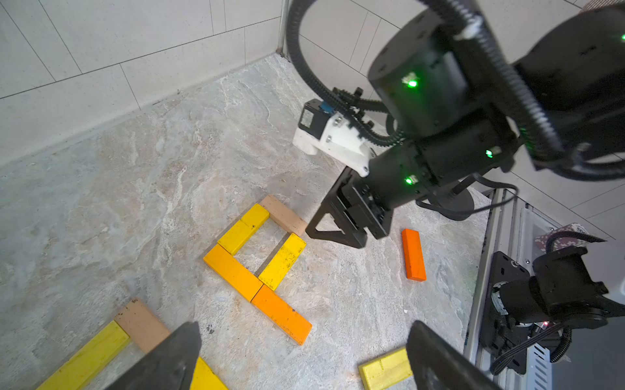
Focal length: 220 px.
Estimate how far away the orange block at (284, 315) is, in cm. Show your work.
Real size ≈ 8.6 cm
Edge pixels: (257, 292), (307, 335)
Size in pixels = √((307 − 257)² + (335 − 292)²) = 66 px
Distance = focal length × real size ÷ size in pixels = 220 × 8.6 ÷ 66 = 28.7 cm
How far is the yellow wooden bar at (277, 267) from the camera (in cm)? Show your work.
Real size ≈ 8.5 cm
Edge pixels: (265, 284), (300, 238)
Size in pixels = √((300 − 265)² + (284 − 238)²) = 58 px
Distance = focal length × real size ÷ size in pixels = 220 × 8.5 ÷ 58 = 32.2 cm
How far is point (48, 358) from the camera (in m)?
0.236
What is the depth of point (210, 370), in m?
0.252
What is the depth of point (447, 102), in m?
0.143
